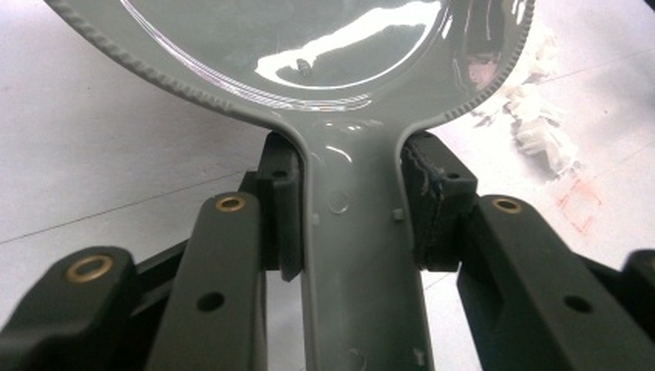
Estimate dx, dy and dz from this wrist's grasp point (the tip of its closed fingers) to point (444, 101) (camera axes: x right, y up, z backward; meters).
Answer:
(0.033, 0.023, -0.001)

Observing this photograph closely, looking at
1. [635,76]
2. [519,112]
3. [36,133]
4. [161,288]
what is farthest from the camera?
[635,76]

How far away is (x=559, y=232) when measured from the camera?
223 mm

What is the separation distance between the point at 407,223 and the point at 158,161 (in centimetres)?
11.8

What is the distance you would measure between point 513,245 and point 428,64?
0.239ft

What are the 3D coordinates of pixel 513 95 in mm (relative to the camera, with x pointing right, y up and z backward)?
(141, 69, -253)

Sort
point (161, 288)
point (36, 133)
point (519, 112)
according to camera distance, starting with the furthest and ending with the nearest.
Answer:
1. point (519, 112)
2. point (36, 133)
3. point (161, 288)

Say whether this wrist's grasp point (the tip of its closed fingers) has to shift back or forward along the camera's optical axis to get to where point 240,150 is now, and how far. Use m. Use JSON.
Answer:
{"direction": "forward", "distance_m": 0.061}

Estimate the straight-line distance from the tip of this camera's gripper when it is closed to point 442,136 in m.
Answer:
0.138

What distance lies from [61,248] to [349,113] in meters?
0.119

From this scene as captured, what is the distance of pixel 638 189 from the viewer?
275 mm

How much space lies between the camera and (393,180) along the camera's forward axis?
93 mm

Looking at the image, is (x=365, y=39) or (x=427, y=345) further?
(x=365, y=39)

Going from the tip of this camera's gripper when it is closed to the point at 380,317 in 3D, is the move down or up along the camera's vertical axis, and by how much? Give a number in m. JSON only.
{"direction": "down", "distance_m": 0.037}

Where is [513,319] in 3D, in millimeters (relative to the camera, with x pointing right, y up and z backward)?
(33, -23, -59)

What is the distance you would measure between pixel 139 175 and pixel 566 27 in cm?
43.5

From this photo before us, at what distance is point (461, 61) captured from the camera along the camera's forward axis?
116 mm

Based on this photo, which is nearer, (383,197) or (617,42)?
(383,197)

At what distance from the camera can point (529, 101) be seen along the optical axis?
0.844 ft

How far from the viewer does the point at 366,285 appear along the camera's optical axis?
3.35 inches

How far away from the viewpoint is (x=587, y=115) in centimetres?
29.8

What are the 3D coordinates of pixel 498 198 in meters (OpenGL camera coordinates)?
(0.042, -0.003, -0.082)

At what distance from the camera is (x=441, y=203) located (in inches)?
3.15

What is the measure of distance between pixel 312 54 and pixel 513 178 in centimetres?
18.2

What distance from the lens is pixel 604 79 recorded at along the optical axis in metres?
0.339

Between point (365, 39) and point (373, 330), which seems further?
point (365, 39)

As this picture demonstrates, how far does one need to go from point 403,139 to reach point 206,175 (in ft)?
0.327
